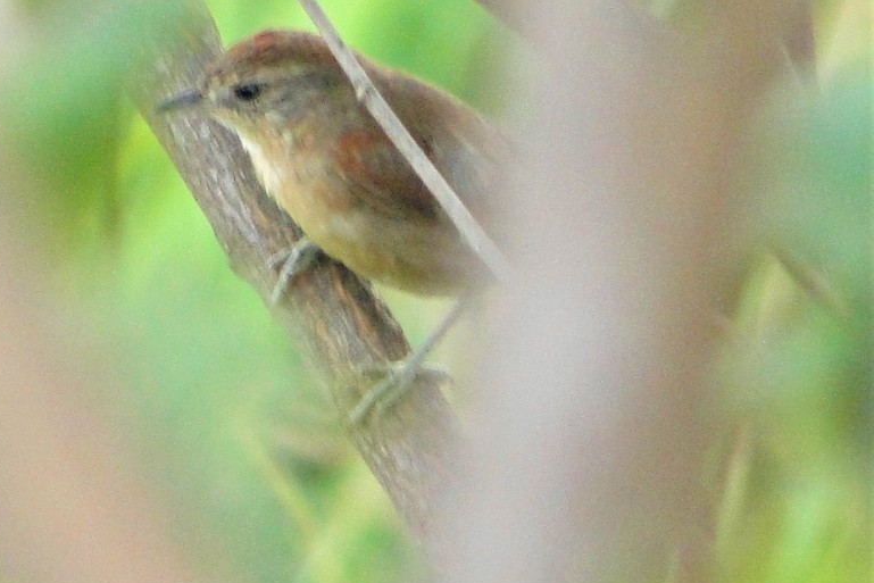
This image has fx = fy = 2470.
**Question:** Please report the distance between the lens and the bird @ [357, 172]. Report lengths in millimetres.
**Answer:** 436 millimetres

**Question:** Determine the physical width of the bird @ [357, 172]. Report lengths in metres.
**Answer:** 0.047 metres

